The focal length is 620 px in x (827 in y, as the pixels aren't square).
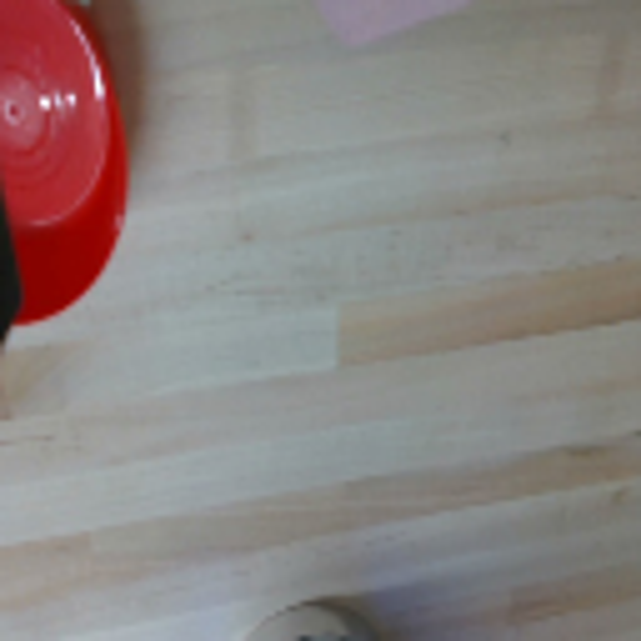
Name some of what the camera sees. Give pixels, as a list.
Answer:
- red bowl (47, 152)

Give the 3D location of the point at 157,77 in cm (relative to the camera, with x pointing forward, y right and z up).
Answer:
(29.9, -7.9, 8.7)

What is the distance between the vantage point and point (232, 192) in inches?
12.91

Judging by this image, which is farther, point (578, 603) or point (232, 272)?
point (578, 603)

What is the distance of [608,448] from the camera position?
449 mm

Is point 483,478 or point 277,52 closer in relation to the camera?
point 277,52

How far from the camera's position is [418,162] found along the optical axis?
1.109 feet

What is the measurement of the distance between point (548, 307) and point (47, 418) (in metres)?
0.307

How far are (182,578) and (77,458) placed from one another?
10.3 centimetres

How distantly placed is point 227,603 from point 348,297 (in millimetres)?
200

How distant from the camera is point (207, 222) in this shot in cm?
33.2

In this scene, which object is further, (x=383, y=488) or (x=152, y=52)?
(x=383, y=488)

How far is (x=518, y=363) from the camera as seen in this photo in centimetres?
40.2

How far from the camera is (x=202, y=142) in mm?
315

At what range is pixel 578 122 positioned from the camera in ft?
1.136

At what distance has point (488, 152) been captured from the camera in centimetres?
34.3

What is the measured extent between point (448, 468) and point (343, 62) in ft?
0.737

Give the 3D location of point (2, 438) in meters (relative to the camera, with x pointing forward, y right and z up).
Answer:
(0.363, -0.185, -0.052)
